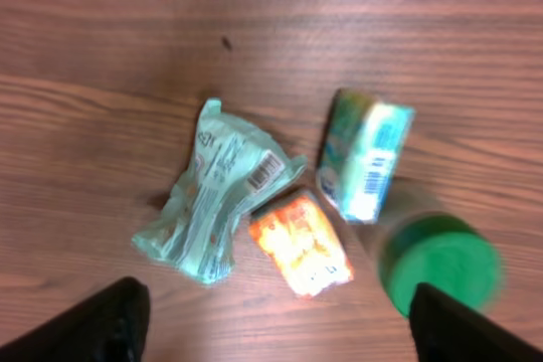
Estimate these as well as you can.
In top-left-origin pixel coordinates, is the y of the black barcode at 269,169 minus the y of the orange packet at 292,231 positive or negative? Negative
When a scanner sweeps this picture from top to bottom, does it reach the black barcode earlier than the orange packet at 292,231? Yes
